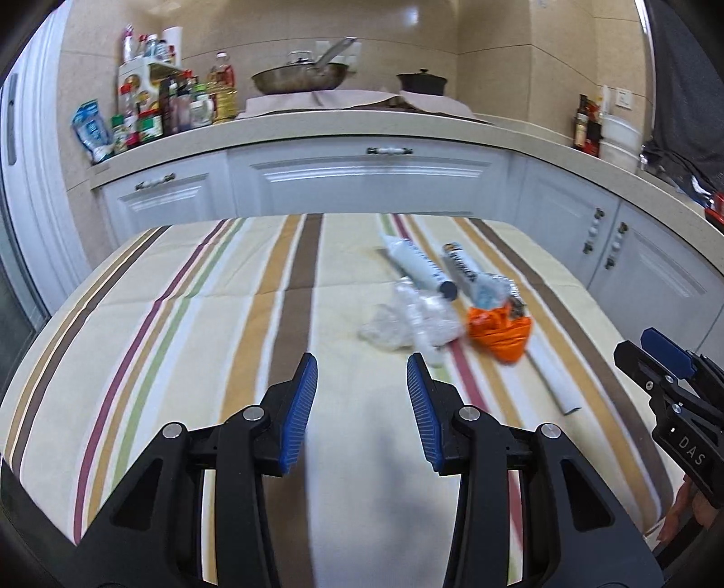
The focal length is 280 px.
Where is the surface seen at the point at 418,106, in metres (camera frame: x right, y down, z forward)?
(0.144, -0.493, 0.610)

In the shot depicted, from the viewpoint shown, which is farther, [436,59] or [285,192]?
[436,59]

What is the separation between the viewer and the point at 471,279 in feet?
0.888

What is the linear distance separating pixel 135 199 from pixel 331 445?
738 mm

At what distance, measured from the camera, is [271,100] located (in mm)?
615

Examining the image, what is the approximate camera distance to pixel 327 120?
0.539 m

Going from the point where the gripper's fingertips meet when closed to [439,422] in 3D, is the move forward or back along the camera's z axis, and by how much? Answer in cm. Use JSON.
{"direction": "back", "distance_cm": 5.3}

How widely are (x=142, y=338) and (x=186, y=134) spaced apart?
0.506 m

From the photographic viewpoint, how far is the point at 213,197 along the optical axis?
1.898 ft

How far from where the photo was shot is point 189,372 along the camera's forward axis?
19.1cm

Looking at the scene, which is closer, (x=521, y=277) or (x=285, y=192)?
(x=521, y=277)

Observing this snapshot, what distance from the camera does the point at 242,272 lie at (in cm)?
31.0

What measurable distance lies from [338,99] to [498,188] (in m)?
0.547

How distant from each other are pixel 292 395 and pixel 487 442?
65 millimetres

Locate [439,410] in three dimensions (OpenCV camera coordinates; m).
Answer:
(0.024, 0.038, 0.082)

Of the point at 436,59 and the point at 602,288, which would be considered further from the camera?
the point at 436,59

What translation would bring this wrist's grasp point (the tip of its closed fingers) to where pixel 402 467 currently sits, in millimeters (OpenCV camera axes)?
(23, 70, 13)

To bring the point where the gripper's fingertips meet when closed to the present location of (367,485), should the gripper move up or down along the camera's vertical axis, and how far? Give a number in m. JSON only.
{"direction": "down", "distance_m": 0.077}

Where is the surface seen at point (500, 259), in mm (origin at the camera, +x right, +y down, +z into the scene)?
(187, -46, 349)

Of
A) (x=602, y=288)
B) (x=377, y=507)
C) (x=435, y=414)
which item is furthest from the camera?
(x=602, y=288)

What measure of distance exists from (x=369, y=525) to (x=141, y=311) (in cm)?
30.7

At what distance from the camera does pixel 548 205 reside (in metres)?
0.623

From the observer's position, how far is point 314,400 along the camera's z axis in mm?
181

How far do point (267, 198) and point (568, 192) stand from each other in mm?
765

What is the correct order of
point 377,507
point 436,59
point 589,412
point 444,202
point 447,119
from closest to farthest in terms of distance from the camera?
1. point 377,507
2. point 589,412
3. point 447,119
4. point 444,202
5. point 436,59

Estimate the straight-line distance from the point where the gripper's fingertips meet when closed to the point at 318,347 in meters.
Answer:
0.099

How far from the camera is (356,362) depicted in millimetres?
211
